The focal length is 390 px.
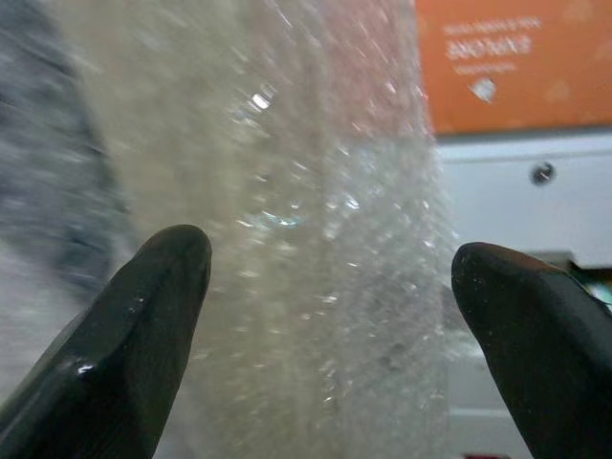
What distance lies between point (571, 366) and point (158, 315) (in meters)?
0.068

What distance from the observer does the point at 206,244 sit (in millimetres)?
98

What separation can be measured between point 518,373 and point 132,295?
74 mm

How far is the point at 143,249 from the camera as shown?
0.274ft

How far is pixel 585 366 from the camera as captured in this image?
0.191 ft

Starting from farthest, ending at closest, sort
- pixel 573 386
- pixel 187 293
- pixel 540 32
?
pixel 540 32 > pixel 187 293 > pixel 573 386

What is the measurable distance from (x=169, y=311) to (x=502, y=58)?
35.3 cm

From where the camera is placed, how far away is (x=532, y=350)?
71 millimetres

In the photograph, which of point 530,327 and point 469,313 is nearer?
point 530,327

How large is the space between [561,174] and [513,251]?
364 mm

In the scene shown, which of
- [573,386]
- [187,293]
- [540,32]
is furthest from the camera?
[540,32]

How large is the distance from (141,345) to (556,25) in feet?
1.246

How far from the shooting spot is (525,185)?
0.387 meters

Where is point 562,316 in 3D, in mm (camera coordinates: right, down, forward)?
(42, 14, 63)

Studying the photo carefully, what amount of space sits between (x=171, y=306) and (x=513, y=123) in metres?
0.371

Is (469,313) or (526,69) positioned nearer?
(469,313)

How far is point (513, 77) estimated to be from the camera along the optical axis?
0.332m

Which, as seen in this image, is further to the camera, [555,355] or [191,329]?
[191,329]

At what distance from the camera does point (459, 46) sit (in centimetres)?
31.7

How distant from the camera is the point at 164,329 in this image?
7.1cm

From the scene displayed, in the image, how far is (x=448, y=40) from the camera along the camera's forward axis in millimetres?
313

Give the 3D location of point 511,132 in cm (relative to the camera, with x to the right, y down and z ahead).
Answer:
(19.0, -9.2, 36.1)

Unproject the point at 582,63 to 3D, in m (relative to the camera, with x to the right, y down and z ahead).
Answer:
(0.230, -0.140, 0.323)
